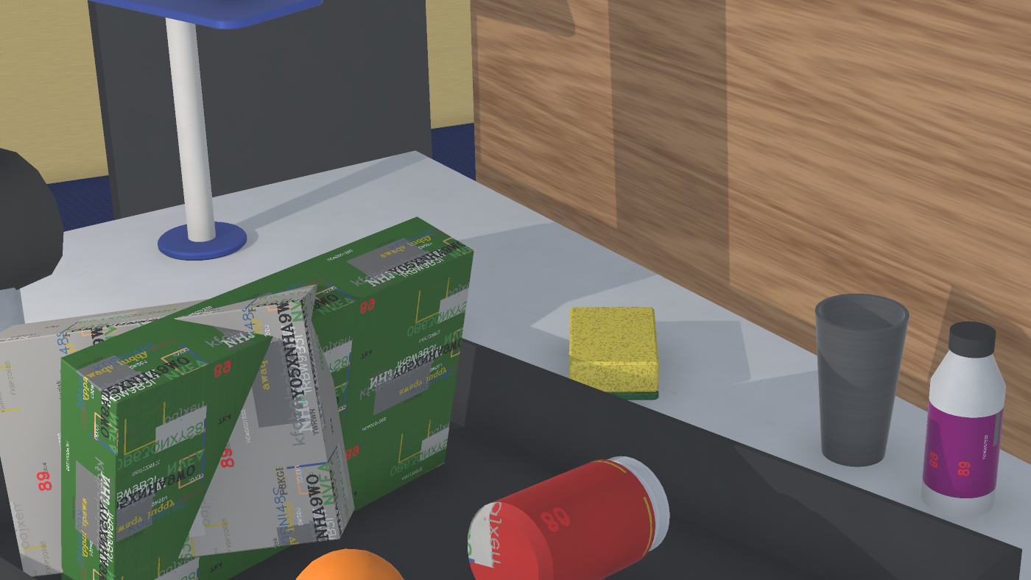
- Let me know the length of the cup at 858,374. Use mm. Digits only.
= 124
- From this photo, how wide is the cup at 858,374? Use mm. Digits only.
= 55
- what's the real distance the bottle at 964,425 to the box at 201,377
Use mm. Digits only.
= 506
